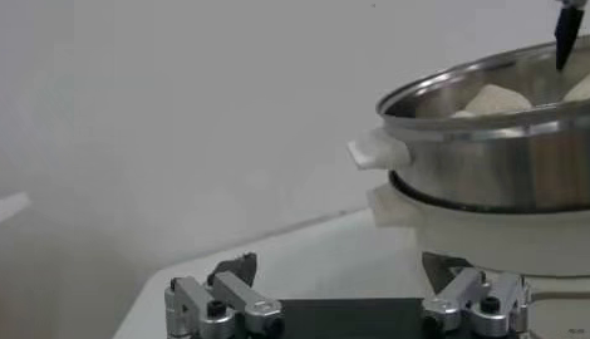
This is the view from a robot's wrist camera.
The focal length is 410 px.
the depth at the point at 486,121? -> ~26.3 cm.
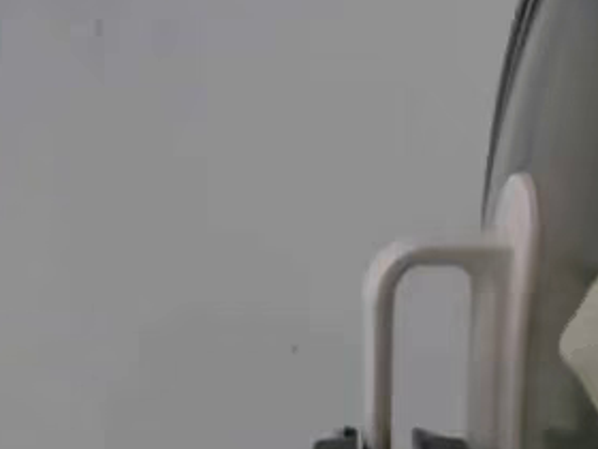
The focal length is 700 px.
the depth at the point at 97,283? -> ~51.3 cm.
